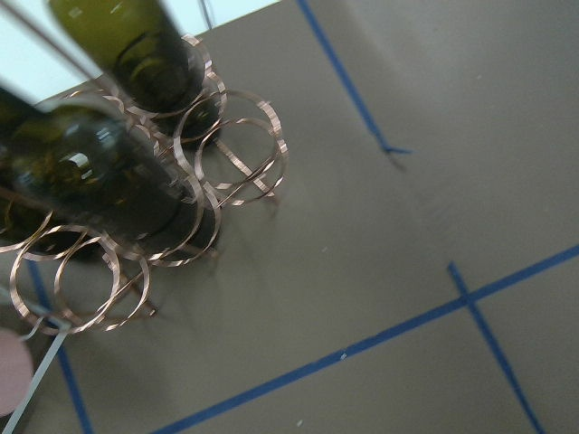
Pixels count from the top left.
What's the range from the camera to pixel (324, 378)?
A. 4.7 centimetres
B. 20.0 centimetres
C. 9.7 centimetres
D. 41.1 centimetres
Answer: D
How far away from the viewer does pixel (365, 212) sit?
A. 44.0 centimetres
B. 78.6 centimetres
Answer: A
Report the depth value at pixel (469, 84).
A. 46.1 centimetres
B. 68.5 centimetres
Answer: A
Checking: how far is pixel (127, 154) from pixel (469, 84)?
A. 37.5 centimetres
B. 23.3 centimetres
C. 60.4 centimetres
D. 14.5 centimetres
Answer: A
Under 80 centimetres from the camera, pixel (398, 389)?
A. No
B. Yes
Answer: B
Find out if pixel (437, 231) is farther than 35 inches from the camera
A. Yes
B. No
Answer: B
